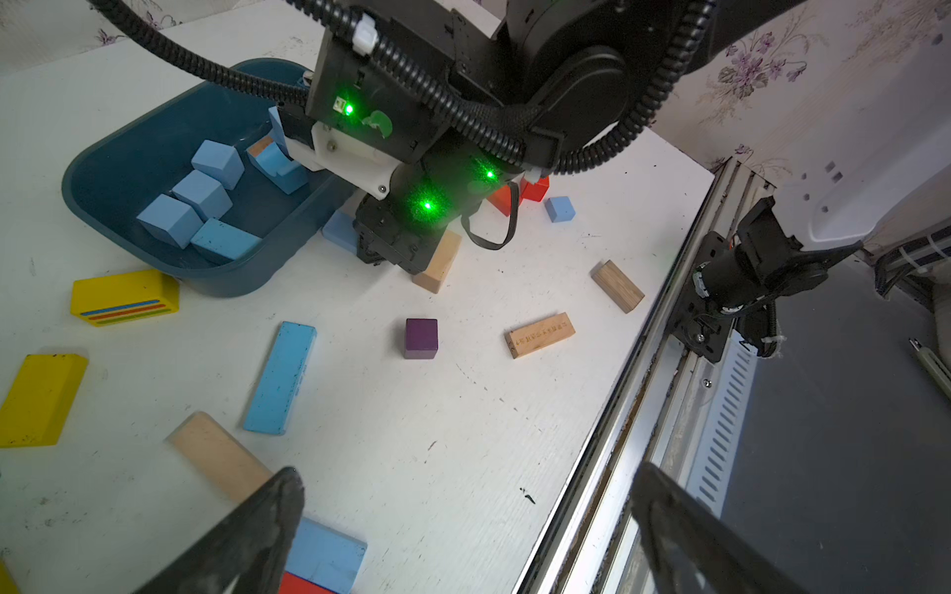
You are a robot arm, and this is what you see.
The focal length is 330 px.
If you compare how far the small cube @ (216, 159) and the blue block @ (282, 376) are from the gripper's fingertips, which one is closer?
The blue block.
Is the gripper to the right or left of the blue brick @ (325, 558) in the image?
Right.
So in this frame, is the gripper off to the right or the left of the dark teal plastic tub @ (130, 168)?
Right.
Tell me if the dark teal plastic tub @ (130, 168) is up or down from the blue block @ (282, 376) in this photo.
Up.
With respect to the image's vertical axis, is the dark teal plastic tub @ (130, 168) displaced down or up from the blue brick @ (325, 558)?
Up.
